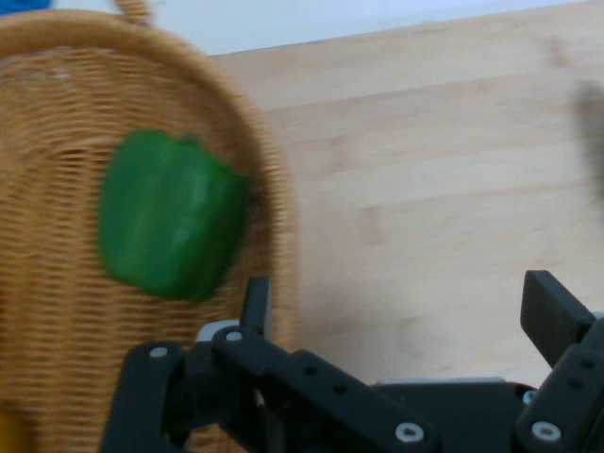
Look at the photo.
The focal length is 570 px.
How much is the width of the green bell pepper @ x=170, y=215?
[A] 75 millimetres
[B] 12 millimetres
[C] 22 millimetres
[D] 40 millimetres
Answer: A
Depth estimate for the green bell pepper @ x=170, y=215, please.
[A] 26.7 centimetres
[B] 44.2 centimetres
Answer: A
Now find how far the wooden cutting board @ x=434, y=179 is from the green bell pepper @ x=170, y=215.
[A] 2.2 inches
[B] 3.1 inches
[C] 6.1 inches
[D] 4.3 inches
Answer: C
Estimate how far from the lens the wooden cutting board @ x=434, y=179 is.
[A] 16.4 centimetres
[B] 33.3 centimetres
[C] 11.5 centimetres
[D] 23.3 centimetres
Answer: B
